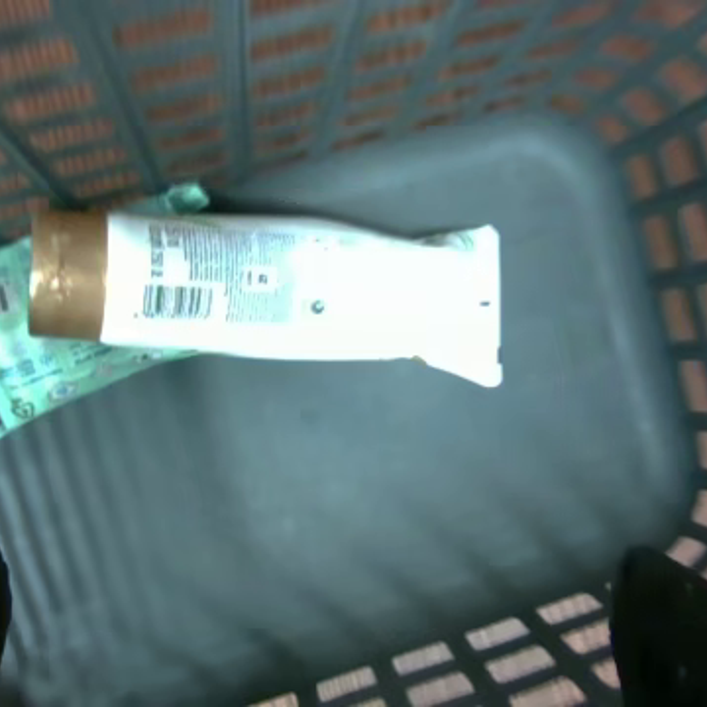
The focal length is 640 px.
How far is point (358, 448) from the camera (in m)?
0.31
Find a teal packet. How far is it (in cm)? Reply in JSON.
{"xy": [40, 372], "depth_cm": 26.0}
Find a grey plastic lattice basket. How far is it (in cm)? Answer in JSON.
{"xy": [315, 533], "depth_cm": 30.7}
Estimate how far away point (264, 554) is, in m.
0.30
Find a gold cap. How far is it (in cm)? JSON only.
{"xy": [71, 232], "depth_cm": 22.0}
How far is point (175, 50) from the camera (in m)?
0.17
